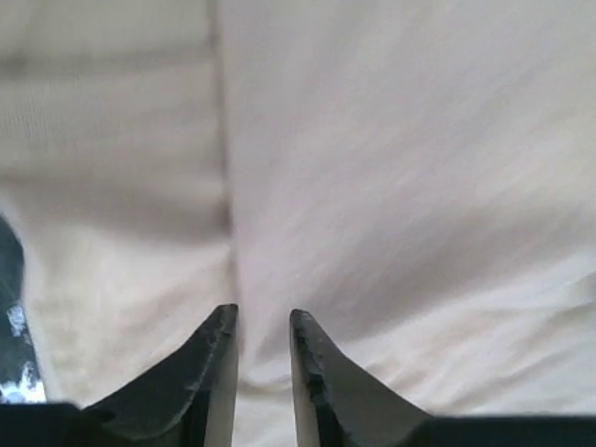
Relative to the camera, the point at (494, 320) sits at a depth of 25.5 cm.
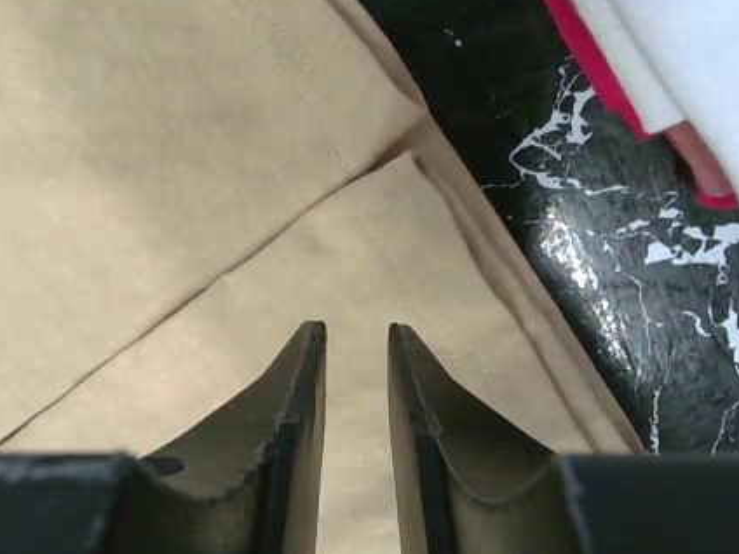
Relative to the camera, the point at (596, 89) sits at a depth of 15.9 cm.
